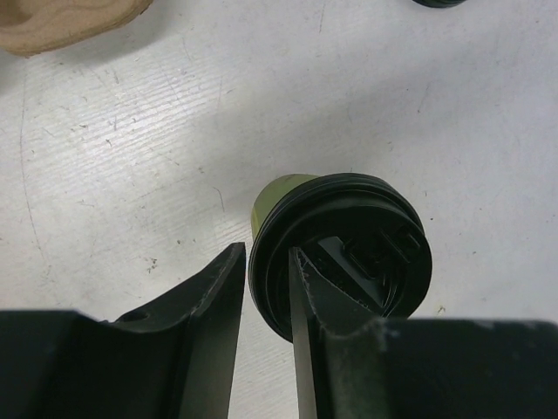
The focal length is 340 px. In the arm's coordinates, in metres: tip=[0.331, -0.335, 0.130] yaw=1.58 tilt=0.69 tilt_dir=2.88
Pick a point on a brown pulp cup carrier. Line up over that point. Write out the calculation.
Brown pulp cup carrier: pixel (36, 26)
Spot straight below the gripper: (265, 251)
Error right in the image ≈ -0.100 m
Error up in the image ≈ 0.100 m
Image right, in the arm's axes = (cos(yaw), sin(yaw)) = (cos(1.58), sin(1.58)) = (-0.009, 1.000)
Image up, in the arm's axes = (-sin(yaw), cos(yaw)) = (-1.000, -0.009)
Move = error right × image right + error up × image up = -0.100 × (-0.009, 1.000) + 0.100 × (-1.000, -0.009) = (-0.099, -0.101) m
Target = tip + move = (0.331, -0.335) + (-0.099, -0.101) = (0.232, -0.436) m
Length of the move = √((-0.099)² + (-0.101)²) = 0.141 m
Lined up already (within 0.02 m)? 0.141 ≥ 0.02, so no
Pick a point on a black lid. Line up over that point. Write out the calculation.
Black lid: pixel (351, 223)
Spot straight below the gripper: (265, 251)
Error right in the image ≈ 0.035 m
Error up in the image ≈ 0.014 m
Image right, in the arm's axes = (cos(yaw), sin(yaw)) = (cos(1.58), sin(1.58)) = (-0.009, 1.000)
Image up, in the arm's axes = (-sin(yaw), cos(yaw)) = (-1.000, -0.009)
Move = error right × image right + error up × image up = 0.035 × (-0.009, 1.000) + 0.014 × (-1.000, -0.009) = (-0.014, 0.035) m
Target = tip + move = (0.331, -0.335) + (-0.014, 0.035) = (0.317, -0.300) m
Length of the move = √((-0.014)² + 0.035²) = 0.038 m
Lined up already (within 0.02 m)? 0.038 ≥ 0.02, so no
